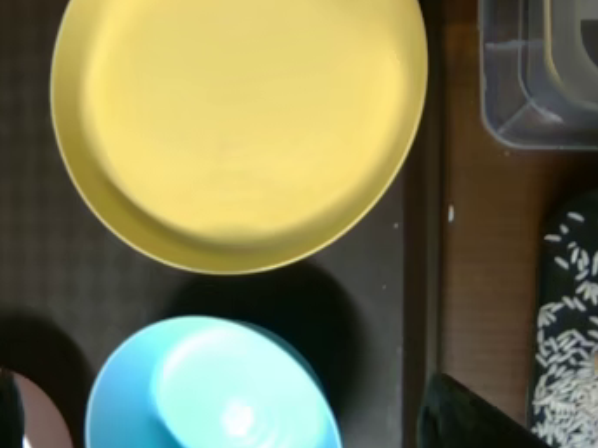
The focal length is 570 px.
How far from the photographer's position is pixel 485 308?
26.4cm

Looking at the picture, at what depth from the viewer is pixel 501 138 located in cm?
25.8

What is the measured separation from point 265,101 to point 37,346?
18.9 centimetres

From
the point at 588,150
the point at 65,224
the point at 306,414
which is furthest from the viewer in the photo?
the point at 65,224

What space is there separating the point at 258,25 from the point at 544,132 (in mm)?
137

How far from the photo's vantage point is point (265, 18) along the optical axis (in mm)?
272

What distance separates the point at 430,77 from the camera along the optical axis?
26.3 centimetres

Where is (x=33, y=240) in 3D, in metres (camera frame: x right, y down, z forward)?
(-0.152, 0.009, 0.305)

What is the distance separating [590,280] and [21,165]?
28.9 cm

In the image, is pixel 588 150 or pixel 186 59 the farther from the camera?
pixel 186 59

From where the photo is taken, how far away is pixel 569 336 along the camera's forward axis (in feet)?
0.85

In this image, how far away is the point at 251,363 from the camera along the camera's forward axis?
0.28 metres

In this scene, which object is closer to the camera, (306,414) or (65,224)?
(306,414)

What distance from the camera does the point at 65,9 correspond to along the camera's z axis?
10.69 inches

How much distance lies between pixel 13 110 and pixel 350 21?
19.3 centimetres

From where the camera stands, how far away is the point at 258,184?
0.28 meters

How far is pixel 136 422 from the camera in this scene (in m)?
0.28

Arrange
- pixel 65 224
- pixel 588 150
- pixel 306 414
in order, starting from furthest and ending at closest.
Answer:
pixel 65 224 → pixel 306 414 → pixel 588 150

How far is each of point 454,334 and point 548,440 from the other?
0.06 meters

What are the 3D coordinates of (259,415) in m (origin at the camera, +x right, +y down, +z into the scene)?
(-0.020, 0.095, 0.282)

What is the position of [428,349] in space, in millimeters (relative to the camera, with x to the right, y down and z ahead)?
(57, 57, 269)

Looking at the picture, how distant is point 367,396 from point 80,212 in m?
0.18
